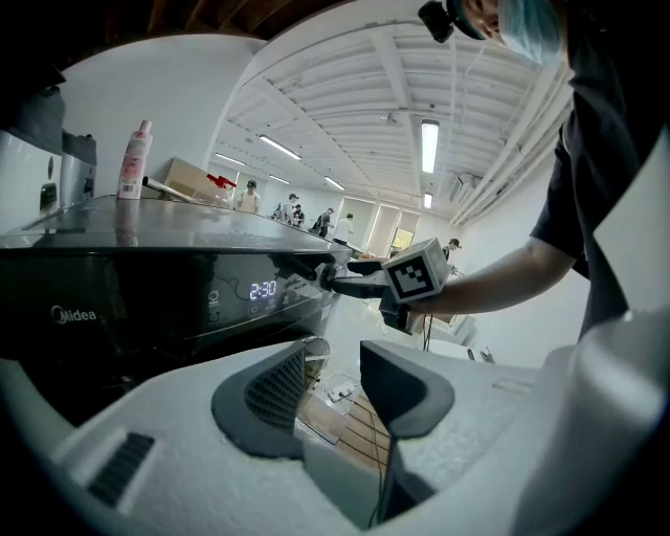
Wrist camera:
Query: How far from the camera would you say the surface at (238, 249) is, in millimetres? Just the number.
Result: 150
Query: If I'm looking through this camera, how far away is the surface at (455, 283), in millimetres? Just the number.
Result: 221
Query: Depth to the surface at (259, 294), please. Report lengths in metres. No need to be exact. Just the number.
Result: 0.19
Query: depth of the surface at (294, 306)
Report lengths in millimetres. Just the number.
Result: 261
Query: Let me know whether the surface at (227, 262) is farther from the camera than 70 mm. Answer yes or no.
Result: Yes.
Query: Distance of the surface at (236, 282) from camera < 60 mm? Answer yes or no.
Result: No.
